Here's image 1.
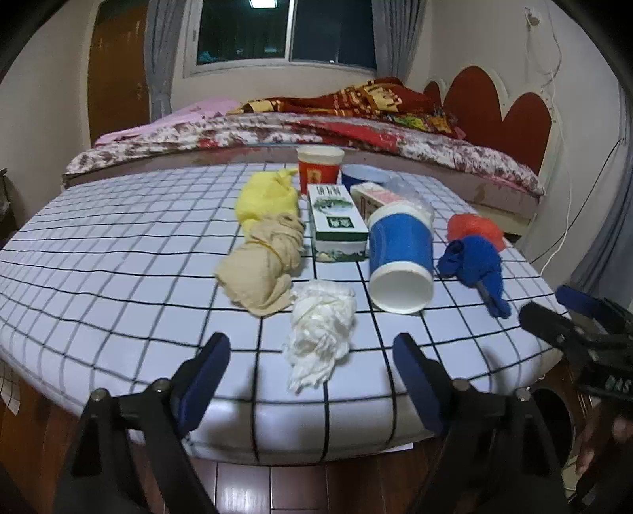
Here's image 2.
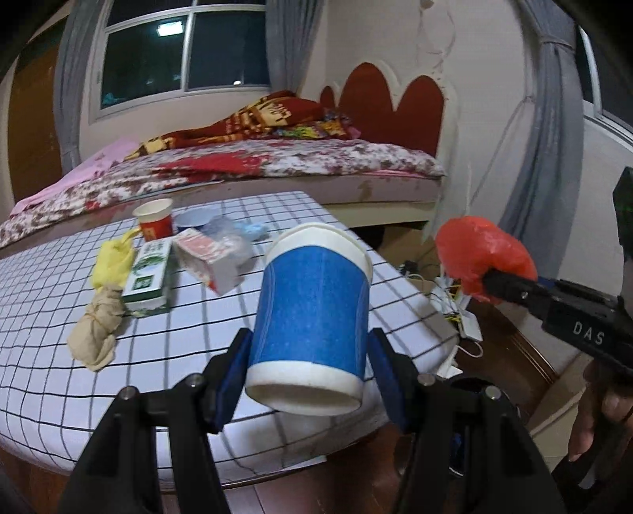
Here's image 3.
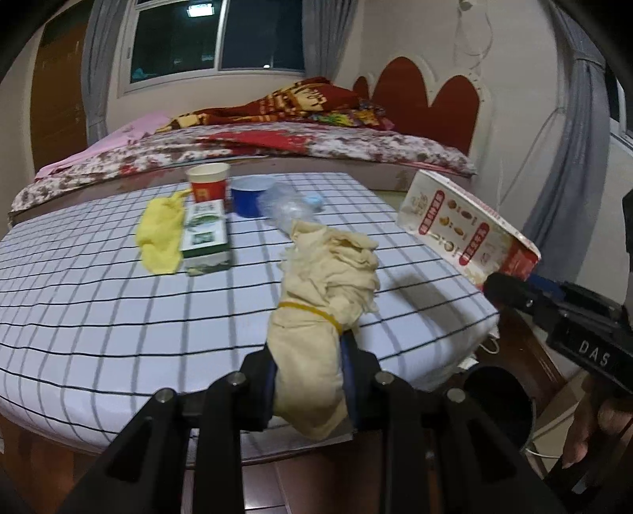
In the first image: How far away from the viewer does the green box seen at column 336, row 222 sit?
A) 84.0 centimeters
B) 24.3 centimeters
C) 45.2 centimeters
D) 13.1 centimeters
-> B) 24.3 centimeters
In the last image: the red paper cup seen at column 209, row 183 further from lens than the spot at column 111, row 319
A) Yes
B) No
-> A) Yes
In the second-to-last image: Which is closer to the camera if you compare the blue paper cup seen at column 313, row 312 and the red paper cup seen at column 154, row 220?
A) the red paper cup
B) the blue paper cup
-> B) the blue paper cup
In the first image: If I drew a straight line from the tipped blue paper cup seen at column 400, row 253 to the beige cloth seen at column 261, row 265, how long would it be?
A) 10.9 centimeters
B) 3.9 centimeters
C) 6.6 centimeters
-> A) 10.9 centimeters
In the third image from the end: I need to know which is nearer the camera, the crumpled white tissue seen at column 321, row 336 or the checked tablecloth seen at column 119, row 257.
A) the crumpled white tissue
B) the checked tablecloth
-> A) the crumpled white tissue
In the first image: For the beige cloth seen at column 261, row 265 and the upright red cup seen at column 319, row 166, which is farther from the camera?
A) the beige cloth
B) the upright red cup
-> B) the upright red cup
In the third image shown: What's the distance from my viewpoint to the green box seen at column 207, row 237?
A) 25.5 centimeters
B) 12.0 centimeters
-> A) 25.5 centimeters
